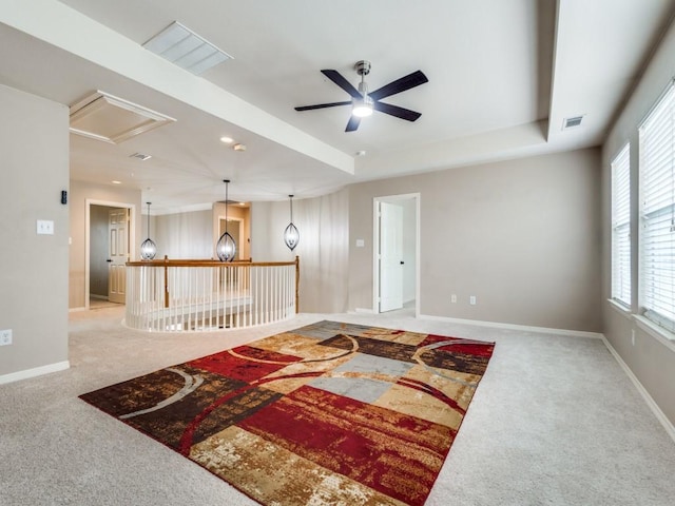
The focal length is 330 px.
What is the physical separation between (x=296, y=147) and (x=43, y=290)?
317 cm

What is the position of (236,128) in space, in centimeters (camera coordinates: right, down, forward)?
(-113, -141, 369)

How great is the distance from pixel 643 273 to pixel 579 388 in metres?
1.09

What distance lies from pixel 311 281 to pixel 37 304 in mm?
6255

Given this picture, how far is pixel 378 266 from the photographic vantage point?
20.1 ft

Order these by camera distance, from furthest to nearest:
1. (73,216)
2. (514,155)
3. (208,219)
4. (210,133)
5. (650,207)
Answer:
1. (208,219)
2. (73,216)
3. (514,155)
4. (210,133)
5. (650,207)

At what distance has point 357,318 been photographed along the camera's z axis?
18.4ft

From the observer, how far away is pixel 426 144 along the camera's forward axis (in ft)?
16.5

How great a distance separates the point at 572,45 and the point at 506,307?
352 centimetres

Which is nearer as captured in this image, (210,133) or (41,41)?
(41,41)

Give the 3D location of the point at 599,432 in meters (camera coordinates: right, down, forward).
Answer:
(1.63, 1.12, 2.04)

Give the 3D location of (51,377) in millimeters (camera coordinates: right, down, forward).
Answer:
(-2505, 1093, 2865)

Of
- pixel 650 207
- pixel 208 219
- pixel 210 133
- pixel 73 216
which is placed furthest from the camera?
pixel 208 219

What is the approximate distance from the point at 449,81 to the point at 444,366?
2.80m

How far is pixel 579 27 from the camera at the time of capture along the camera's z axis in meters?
2.14

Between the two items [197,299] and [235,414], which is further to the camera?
[197,299]

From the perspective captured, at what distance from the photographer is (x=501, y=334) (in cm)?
448

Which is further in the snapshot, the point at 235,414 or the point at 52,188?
the point at 52,188

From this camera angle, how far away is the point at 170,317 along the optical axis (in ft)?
15.9

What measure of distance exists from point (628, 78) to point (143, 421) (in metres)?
4.53

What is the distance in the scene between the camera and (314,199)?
28.6ft

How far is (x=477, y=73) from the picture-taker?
10.1 ft

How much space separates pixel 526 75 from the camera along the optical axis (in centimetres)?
311
